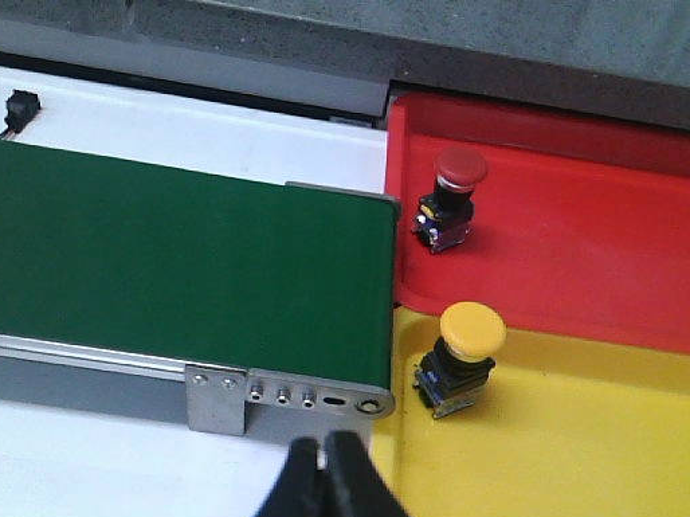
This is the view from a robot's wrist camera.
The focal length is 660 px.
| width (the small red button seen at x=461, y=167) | 3.6 centimetres |
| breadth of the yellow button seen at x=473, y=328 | 3.6 centimetres |
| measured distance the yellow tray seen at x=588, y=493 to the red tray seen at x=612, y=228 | 24.9 centimetres |
